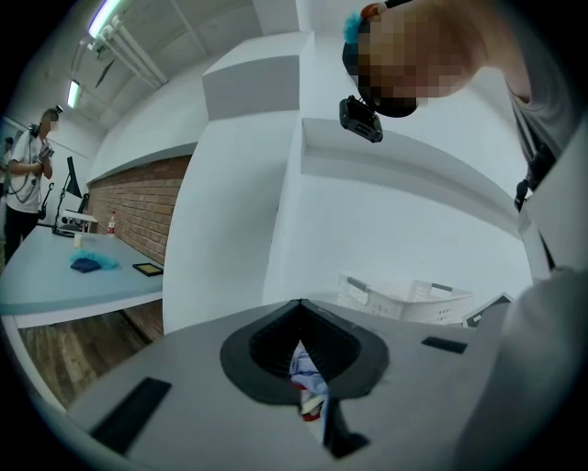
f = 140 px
Distance, the spot at pixel <338, 200> to the basket at <404, 295>?
(a) 44.3 cm
(b) 68.7 cm
(c) 106.6 cm
Answer: (a)
Does the camera see the spot at pixel <172, 189> from a shorter distance than the spot at pixel <351, 201>?
(a) Yes
(b) No
Answer: (b)
The basket at <404, 295> — depth?
(a) 40.7 cm
(b) 4.0 cm
(c) 8.6 cm
(d) 18.7 cm
Answer: (a)
How far away from the viewer does the spot at pixel <338, 200> sit?
(a) 29.8 cm
(b) 52.2 cm
(c) 17.1 cm
(d) 9.8 cm
Answer: (b)
camera to the spot at pixel <293, 205> distance pls
(a) 49.7 cm
(b) 30.7 cm
Answer: (a)
Is the spot at pixel <385, 121> nearer than 70 cm to the camera or not?
(a) Yes
(b) No
Answer: (a)
So is the spot at pixel <360, 240> further from the camera than 20 cm, would you say?
(a) Yes
(b) No
Answer: (a)
Where along the depth axis is the spot at pixel <192, 130>, counting from the camera?
(a) 51.7 cm
(b) 110.5 cm
Answer: (a)
